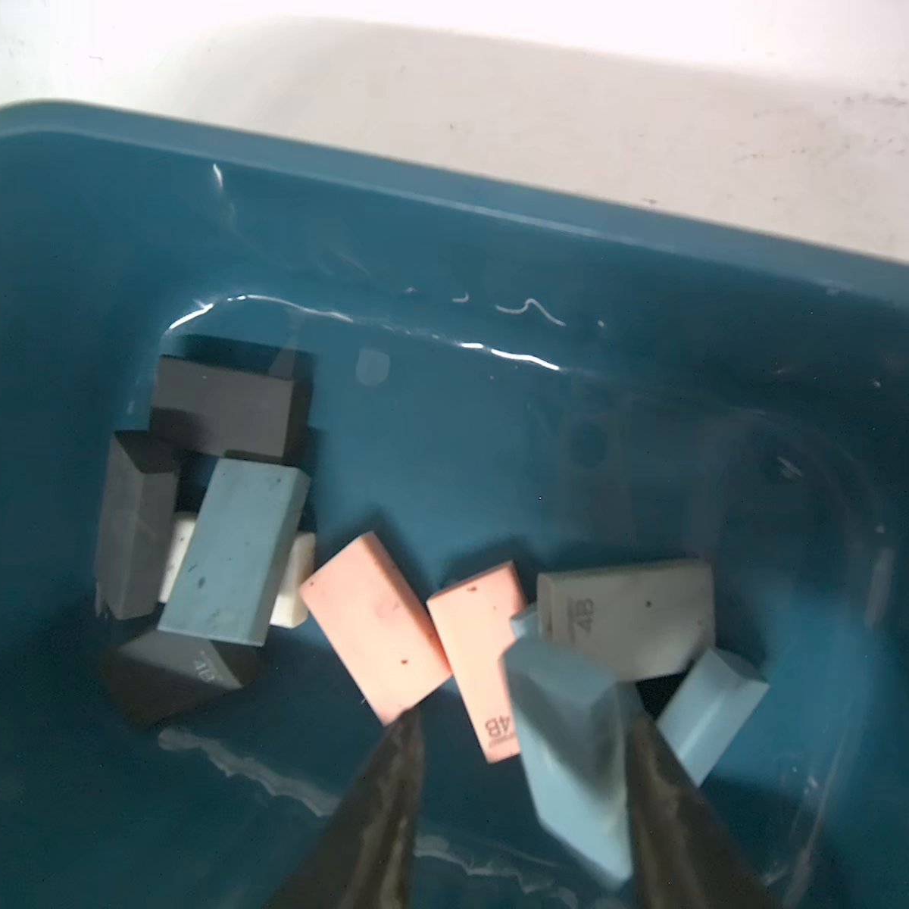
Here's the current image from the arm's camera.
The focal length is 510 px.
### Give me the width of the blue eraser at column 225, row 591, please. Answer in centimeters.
2.6 centimeters.

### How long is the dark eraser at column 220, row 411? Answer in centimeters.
4.6 centimeters.

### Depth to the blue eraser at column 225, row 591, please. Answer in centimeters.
13.0 centimeters.

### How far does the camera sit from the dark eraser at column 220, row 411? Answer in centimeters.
14.7 centimeters.

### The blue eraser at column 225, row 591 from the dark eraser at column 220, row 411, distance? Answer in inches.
1.9 inches.

